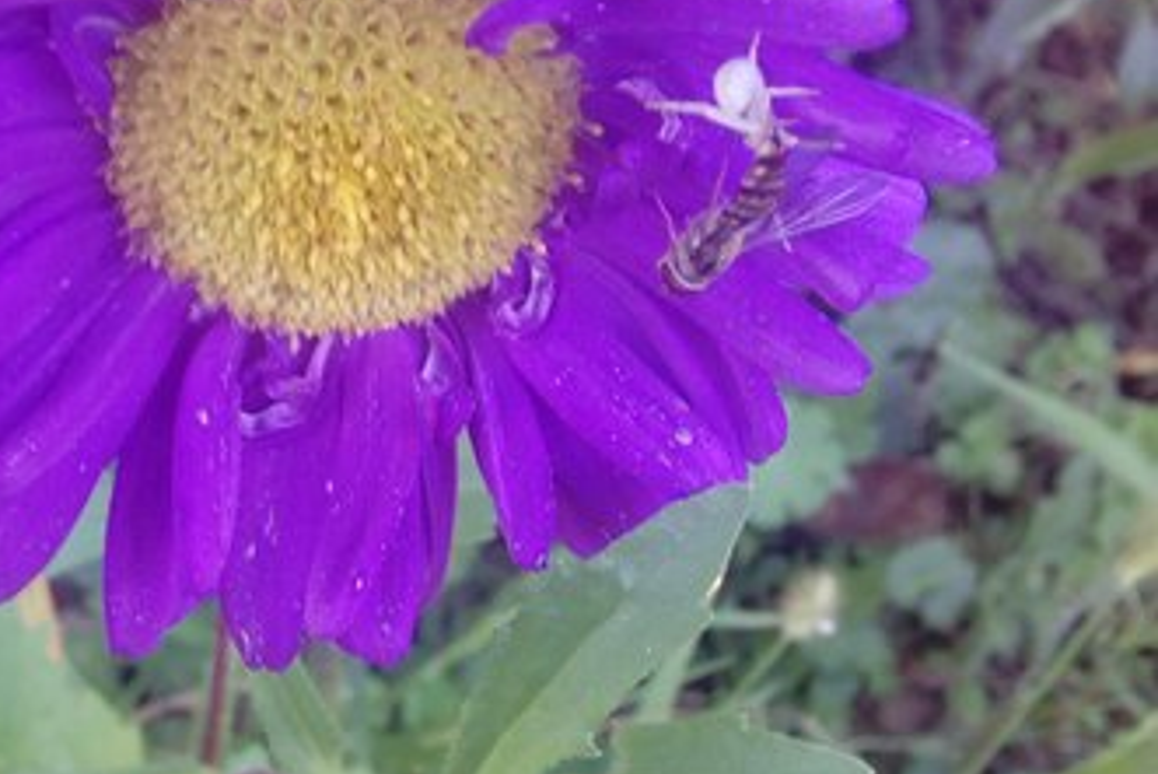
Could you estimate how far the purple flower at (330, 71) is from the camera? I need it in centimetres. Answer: Close to 18.0 cm.
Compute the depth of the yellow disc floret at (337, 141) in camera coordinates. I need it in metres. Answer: Close to 0.182 m.
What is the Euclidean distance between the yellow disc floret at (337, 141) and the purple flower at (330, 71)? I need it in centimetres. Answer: Estimated: 0.4 cm.
